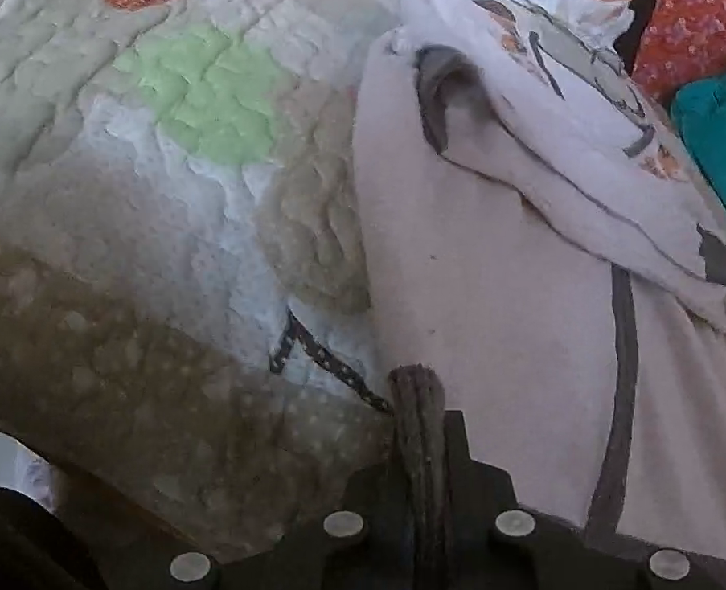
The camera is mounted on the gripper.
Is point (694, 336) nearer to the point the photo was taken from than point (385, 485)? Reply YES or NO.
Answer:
NO
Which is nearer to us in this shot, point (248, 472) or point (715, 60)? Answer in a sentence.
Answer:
Point (248, 472) is closest.
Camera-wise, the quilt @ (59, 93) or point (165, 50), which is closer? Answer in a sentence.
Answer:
The quilt @ (59, 93) is closer.
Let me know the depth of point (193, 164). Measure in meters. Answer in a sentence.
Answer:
I'd estimate 0.203 m.
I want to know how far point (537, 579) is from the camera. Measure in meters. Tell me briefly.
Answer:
About 0.061 m.
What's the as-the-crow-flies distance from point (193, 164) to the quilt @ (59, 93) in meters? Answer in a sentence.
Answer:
That's roughly 0.076 m.
